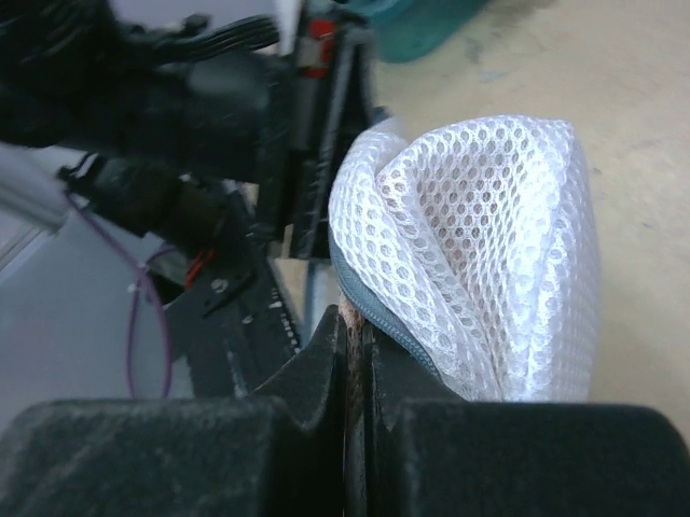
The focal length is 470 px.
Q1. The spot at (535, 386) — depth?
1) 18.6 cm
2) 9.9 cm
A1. 2)

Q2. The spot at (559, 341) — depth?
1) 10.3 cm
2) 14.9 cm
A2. 1)

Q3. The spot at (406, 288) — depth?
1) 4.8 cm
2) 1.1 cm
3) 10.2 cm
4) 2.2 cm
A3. 3)

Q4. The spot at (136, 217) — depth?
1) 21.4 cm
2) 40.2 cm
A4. 2)

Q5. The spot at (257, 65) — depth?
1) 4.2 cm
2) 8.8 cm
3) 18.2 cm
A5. 3)

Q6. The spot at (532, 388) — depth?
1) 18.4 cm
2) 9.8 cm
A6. 2)

